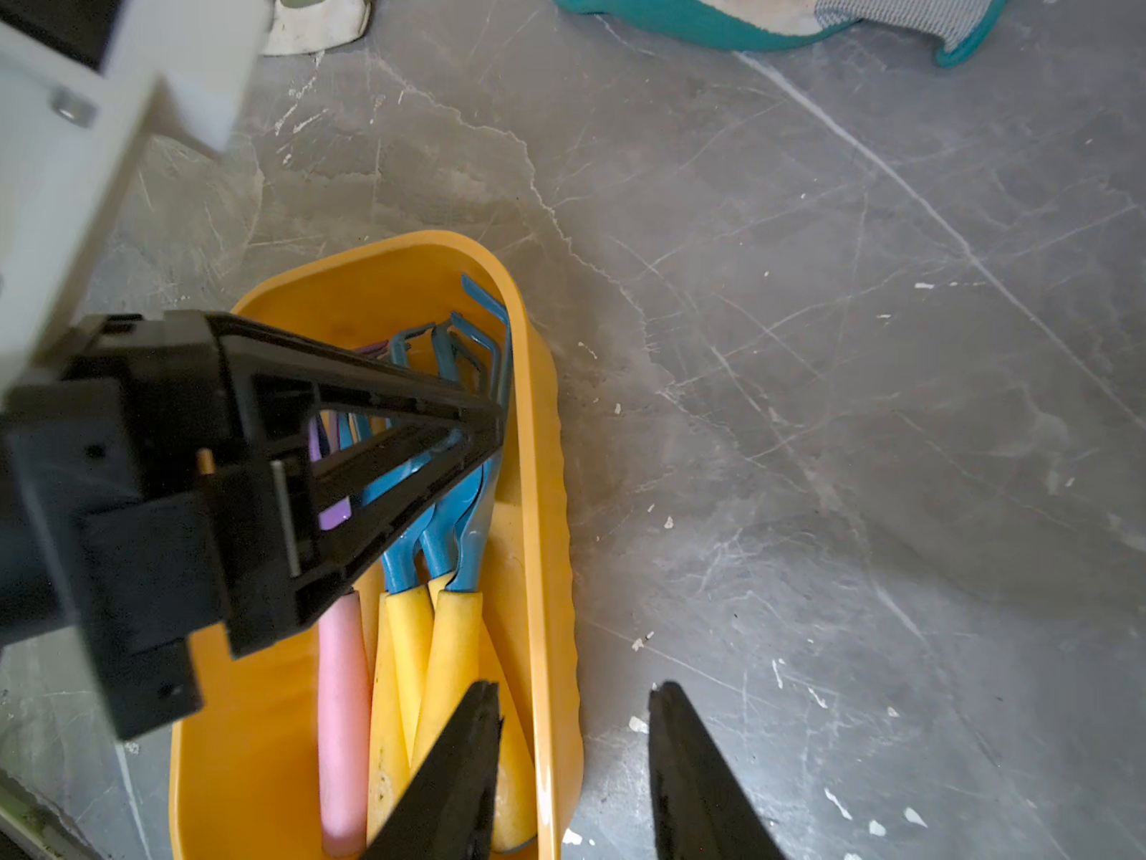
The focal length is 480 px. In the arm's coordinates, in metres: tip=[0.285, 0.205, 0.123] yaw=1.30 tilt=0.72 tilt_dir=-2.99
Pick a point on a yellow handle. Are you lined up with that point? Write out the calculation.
Yellow handle: at (389, 772)
Going straight down, the gripper lands at: (657, 615)
Offset right in the image ≈ -0.107 m
Offset up in the image ≈ -0.061 m
Image right, in the arm's axes = (cos(yaw), sin(yaw)) = (cos(1.30), sin(1.30)) = (0.267, 0.964)
Image up, in the arm's axes = (-sin(yaw), cos(yaw)) = (-0.964, 0.267)
Move = offset right × image right + offset up × image up = -0.107 × (0.267, 0.964) + (-0.061) × (-0.964, 0.267) = (0.030, -0.119) m
Goal = tip + move = (0.285, 0.205) + (0.030, -0.119) = (0.315, 0.086) m
Length of the move = √(0.030² + (-0.119)²) = 0.123 m
Lined up (within 0.02 m)? 0.123 ≥ 0.02, so no
